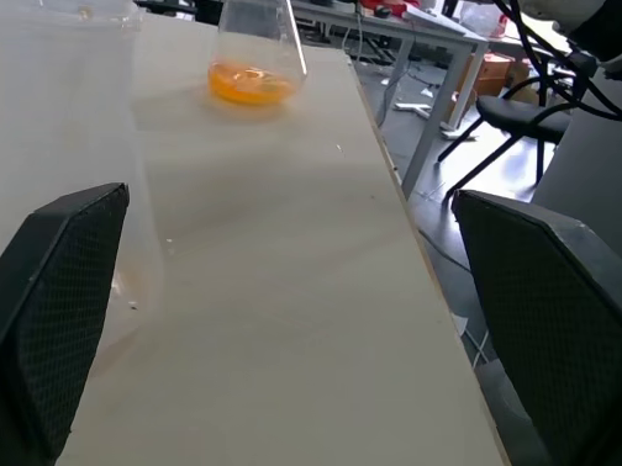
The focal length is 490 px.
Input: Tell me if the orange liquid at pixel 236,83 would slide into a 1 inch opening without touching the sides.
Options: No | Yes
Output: No
